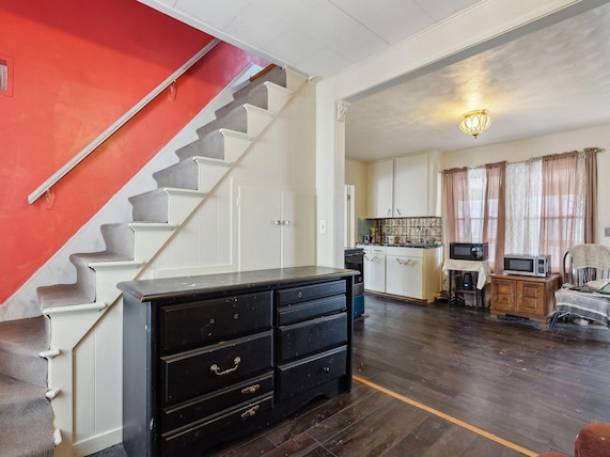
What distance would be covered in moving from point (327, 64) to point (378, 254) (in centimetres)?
382

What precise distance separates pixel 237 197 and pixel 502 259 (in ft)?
14.4

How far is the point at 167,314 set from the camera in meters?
1.44

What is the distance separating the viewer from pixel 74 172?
2.18 m

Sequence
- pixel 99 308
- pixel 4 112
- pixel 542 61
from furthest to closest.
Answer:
pixel 542 61 > pixel 4 112 > pixel 99 308

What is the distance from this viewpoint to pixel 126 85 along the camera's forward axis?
8.01 ft

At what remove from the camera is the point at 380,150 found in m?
5.29

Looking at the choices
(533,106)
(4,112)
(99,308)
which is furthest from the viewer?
(533,106)

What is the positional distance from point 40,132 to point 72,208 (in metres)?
0.54

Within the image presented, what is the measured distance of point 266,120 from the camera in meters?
2.35

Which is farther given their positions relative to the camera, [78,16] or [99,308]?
[78,16]

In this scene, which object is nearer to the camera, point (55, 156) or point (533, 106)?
point (55, 156)

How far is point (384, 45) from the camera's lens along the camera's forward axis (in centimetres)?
217

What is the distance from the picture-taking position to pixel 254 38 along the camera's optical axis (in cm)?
209

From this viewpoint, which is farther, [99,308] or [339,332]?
[339,332]

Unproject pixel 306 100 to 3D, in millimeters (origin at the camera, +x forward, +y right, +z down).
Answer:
(2674, 6, -1101)

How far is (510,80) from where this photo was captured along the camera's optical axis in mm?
2843

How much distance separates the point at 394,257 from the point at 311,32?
162 inches

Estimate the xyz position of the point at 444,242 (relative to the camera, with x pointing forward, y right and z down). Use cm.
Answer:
(553, 245, 25)

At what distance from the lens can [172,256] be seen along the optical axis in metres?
1.90

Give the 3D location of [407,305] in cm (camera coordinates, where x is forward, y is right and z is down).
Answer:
(499, 162, 123)

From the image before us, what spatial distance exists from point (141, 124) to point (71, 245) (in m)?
1.10

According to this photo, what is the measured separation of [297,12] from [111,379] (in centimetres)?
236
